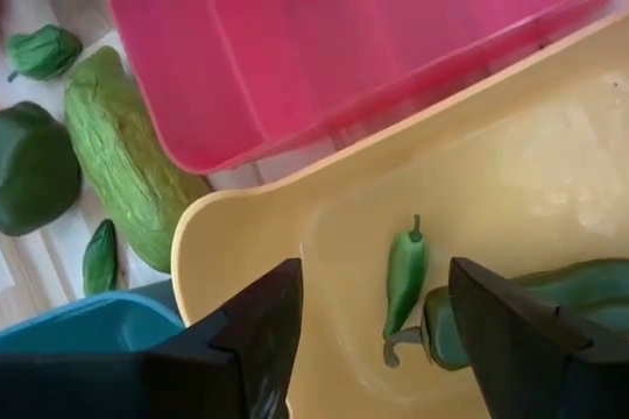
### How far must I push the gripper forward so the fingertips line up with the yellow bin at column 570, row 139?
6.0 centimetres

### Compared with the jaws, is the yellow bin at column 570, row 139 on the left or the right?
Right

### In the image, to point at the yellow bin at column 570, row 139, up or down for the end effector?
Up

